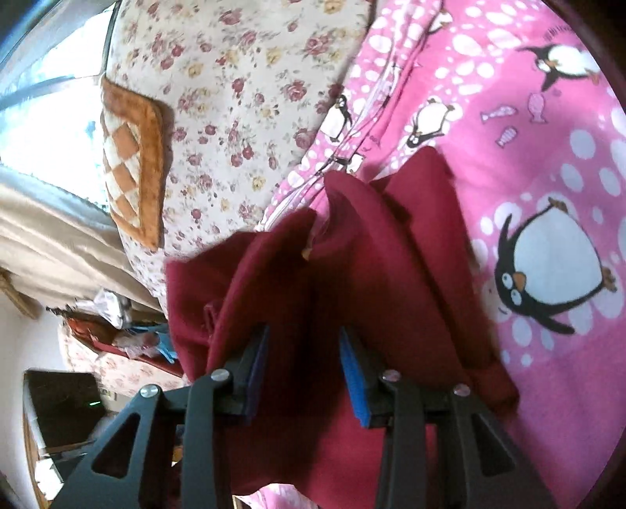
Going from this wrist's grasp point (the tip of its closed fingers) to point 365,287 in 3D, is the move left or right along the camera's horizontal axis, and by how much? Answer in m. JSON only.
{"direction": "right", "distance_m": 0.030}

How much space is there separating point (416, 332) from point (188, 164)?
1.411 feet

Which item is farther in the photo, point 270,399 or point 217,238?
point 217,238

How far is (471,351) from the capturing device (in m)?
0.076

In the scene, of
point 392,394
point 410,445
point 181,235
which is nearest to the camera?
point 410,445

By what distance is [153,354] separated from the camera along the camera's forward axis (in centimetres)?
102.1

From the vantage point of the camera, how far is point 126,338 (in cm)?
103.8

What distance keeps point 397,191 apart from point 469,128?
0.063 meters

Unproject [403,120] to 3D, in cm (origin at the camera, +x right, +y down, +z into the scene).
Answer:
(8.9, -13.0, 16.9)

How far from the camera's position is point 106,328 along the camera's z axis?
1039 mm

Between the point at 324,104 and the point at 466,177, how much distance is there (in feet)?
0.575

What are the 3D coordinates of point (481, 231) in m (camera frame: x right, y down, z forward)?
(0.080, -0.016, 0.085)

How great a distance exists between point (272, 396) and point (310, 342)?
0.036 meters

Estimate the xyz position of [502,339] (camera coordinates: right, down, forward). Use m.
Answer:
(0.078, 0.028, 0.066)

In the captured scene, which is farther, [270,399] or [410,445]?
[270,399]

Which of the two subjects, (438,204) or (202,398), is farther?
(438,204)

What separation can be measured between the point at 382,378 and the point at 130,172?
54.3 centimetres

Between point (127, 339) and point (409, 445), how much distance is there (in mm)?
1446

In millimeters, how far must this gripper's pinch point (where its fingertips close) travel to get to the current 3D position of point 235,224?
306

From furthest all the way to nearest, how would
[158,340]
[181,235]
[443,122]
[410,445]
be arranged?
1. [158,340]
2. [181,235]
3. [443,122]
4. [410,445]

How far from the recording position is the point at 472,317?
8.0 cm

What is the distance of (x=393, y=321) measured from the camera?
0.099 metres

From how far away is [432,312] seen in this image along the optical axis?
0.088 m

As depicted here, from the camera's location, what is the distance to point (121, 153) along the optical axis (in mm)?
342

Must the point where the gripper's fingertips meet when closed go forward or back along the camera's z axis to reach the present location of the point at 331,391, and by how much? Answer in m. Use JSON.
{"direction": "back", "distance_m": 0.026}

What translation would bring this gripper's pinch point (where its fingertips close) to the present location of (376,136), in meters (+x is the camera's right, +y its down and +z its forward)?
(0.071, -0.164, 0.072)

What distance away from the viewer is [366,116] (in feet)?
0.627
